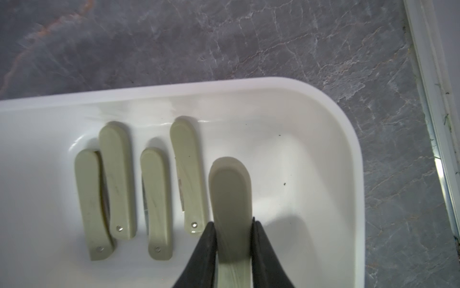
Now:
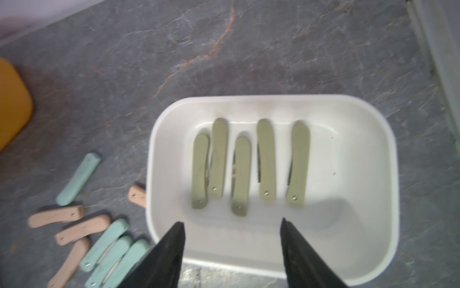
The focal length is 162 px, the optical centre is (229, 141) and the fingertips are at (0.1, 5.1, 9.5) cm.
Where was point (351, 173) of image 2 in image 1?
[305, 181]
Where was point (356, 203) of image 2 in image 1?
[311, 220]
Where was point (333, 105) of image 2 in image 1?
[273, 93]
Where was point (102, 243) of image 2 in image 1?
out of view
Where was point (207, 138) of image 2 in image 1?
[96, 156]
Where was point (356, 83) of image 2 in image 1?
[309, 50]
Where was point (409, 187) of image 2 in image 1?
[374, 187]
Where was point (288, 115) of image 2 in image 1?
[217, 109]
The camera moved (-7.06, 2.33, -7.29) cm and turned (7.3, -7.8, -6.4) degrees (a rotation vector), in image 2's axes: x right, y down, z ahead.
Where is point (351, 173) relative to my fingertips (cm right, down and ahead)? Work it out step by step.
In image 1: (305, 181)
Lens distortion: small
Without the rotation = (305, 181) rotated by (-7.3, 7.8, 6.4) degrees = (331, 219)
Parallax in y = 219 − 173 = 46 px
Pixels from centre = 219 − 141 = 78 px
Depth = (focal length × move down − pixels from centre × move ahead) ÷ parallax = (162 × 2.33 − 78 × (-7.29)) ÷ 46 = (377.46 − (-568.62)) ÷ 46 = 946.08 ÷ 46 = 20.6 cm
Right of the camera ≈ 15.5 cm
Down from the camera ≈ 3.8 cm
From the fingertips = (right, down, depth) − fingertips = (15.5, 3.8, 20.6) − (0.1, 5.1, 9.5) = (15.4, -1.3, 11.1) cm
Between the fingers? no
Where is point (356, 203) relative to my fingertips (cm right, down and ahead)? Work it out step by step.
In image 1: (311, 220)
Lens distortion: small
Without the rotation = (311, 220) rotated by (-7.3, 7.8, 6.4) degrees = (337, 268)
Parallax in y = 268 − 203 = 65 px
Pixels from centre = 268 − 141 = 127 px
Depth = (focal length × move down − pixels from centre × move ahead) ÷ parallax = (162 × 2.33 − 127 × (-7.29)) ÷ 65 = (377.46 − (-925.83)) ÷ 65 = 1303.29 ÷ 65 = 20.1 cm
Right of the camera ≈ 15.8 cm
Down from the camera ≈ 7.2 cm
From the fingertips = (right, down, depth) − fingertips = (15.8, 7.2, 20.1) − (0.1, 5.1, 9.5) = (15.7, 2.1, 10.6) cm
Between the fingers? no
